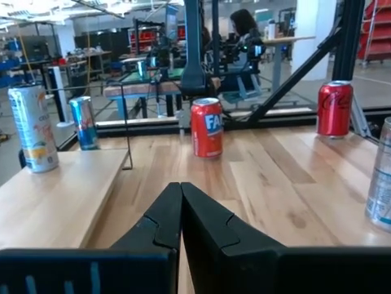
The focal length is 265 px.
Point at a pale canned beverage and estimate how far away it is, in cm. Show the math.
Pixel: (34, 129)
Edges: (25, 85), (43, 172)
Span in pixels = √((43 − 25)² + (172 − 85)²) = 89 px
Actual span ≈ 15.3 cm
Depth = focal length × actual span / span in pixels = 265 × 15.3 / 89 = 45.6 cm
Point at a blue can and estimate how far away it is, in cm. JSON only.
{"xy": [84, 122], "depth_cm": 67.0}
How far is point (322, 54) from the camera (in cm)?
65.5
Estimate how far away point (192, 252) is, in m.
0.08
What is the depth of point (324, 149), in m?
0.57
